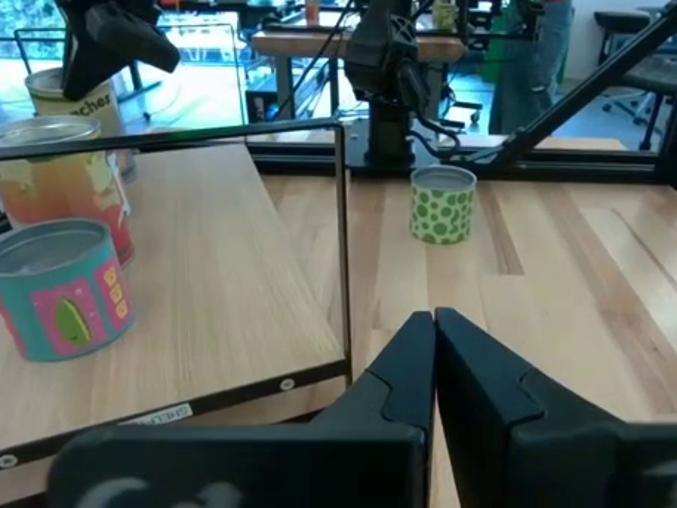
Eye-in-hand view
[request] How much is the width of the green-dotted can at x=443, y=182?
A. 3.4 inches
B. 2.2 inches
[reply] B
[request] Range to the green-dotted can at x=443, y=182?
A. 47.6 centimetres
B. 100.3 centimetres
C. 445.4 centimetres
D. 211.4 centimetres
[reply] A
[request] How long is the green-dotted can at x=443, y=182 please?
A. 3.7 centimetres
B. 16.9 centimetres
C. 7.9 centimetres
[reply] C
